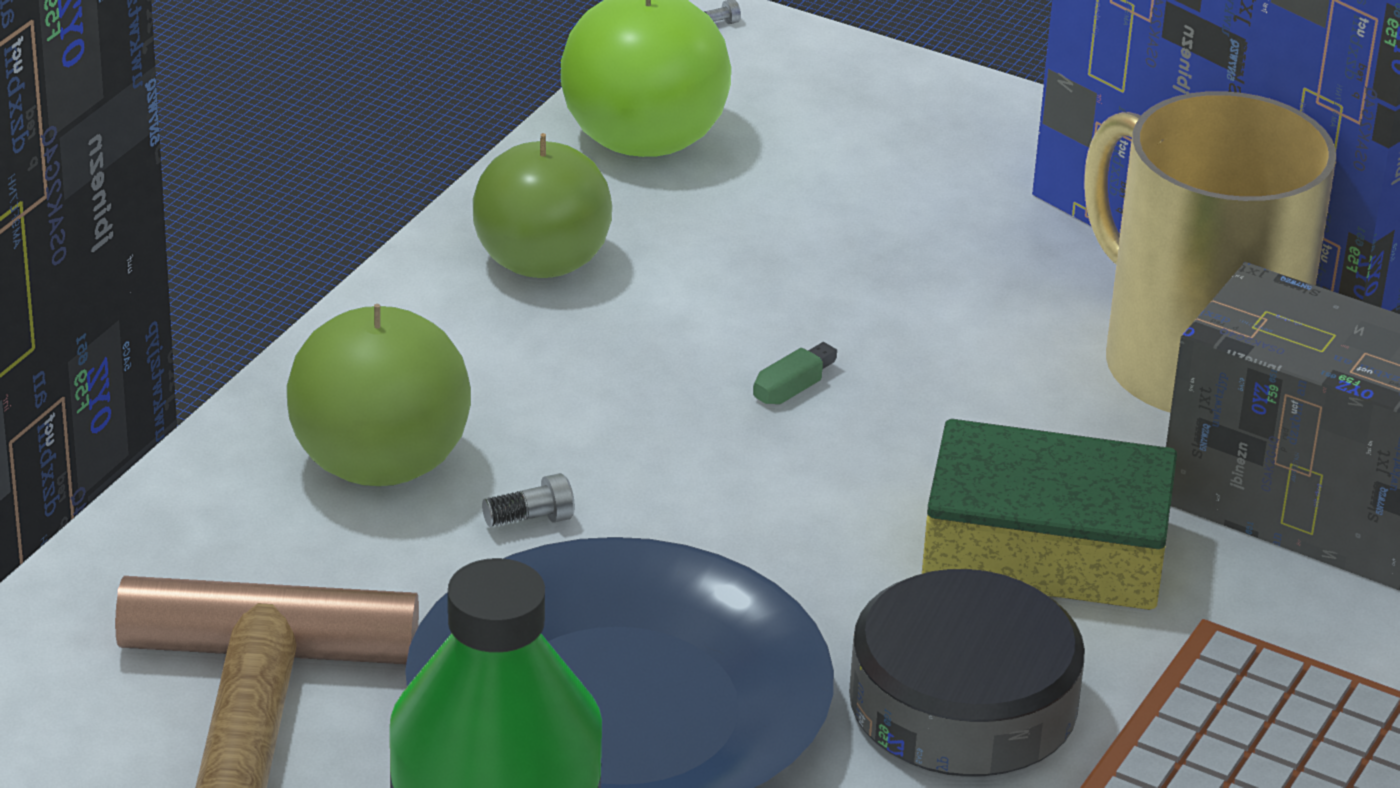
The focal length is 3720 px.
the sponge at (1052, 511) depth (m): 1.4
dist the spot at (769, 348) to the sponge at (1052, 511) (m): 0.2
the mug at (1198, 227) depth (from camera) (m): 1.5
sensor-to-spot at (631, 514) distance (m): 1.5
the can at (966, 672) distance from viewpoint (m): 1.3
